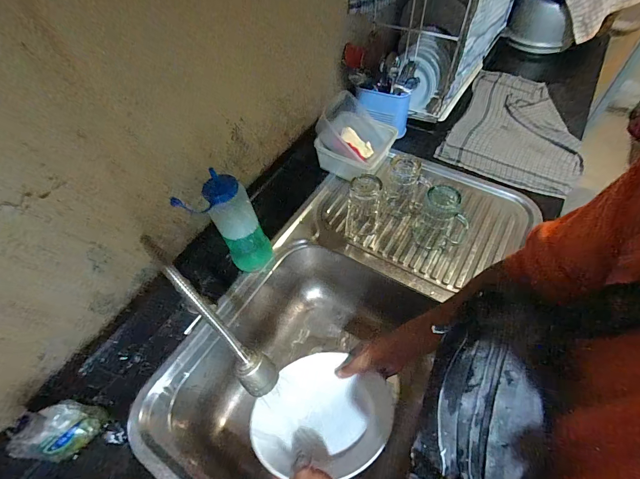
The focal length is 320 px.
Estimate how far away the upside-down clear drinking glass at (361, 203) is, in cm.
68.4
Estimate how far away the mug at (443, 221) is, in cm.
65.5
